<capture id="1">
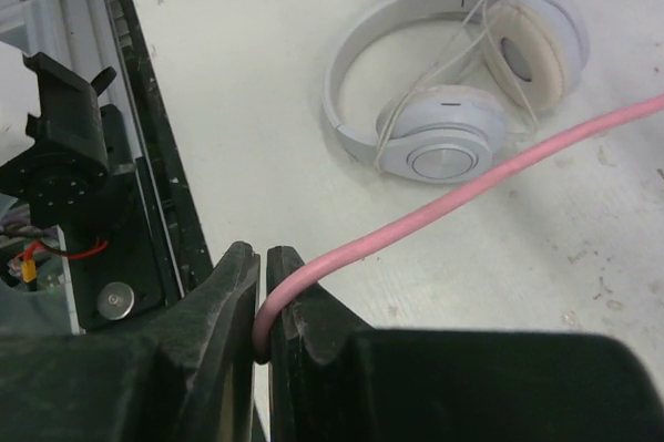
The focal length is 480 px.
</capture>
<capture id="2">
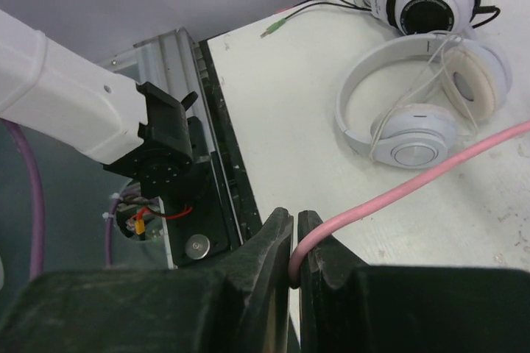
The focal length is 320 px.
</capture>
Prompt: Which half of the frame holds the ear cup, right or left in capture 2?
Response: Right.

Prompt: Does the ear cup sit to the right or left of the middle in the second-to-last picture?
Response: Right.

